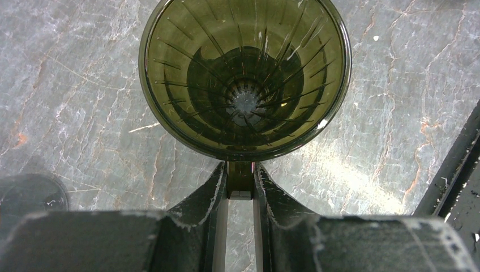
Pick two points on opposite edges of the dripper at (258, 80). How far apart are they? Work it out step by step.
Real size: about 10.1 cm
Opposite edges: (140, 80), (348, 80)
Size in pixels = 348 - 140 = 208 px
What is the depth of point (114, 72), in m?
0.32
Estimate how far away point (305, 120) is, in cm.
13.0
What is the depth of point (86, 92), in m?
0.31
